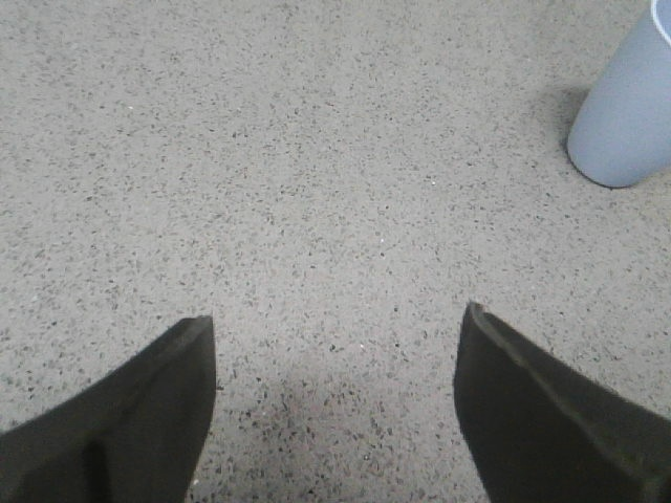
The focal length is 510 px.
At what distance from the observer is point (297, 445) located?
232 millimetres

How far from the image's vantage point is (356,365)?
254mm

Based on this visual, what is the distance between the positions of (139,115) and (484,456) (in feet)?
0.911

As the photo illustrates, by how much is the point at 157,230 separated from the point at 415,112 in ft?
0.605

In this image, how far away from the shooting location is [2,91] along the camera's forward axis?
0.988 ft

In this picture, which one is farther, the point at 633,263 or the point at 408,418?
the point at 633,263

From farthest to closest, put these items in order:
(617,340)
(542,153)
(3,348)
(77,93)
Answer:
(542,153), (77,93), (617,340), (3,348)

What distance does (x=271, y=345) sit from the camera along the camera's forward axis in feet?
0.828

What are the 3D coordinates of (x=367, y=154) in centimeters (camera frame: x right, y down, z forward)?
(2.0, -4.6, 32.4)

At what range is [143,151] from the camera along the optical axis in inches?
11.69

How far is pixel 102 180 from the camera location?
283 millimetres

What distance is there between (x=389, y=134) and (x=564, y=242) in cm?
12.7

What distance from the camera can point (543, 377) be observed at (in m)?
0.083

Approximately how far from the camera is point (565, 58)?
405 millimetres

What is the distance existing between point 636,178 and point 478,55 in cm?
14.3

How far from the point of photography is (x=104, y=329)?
9.58 inches

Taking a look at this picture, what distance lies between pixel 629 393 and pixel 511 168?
0.484 ft

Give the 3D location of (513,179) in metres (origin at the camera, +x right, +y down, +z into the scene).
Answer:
(0.114, -0.031, 0.333)

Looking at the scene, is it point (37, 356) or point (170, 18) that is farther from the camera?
point (170, 18)

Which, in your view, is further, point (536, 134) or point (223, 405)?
point (536, 134)

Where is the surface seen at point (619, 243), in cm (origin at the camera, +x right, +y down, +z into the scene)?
(17.5, 1.0, 32.0)

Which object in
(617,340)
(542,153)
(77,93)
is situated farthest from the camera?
(542,153)

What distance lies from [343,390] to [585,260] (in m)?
0.169
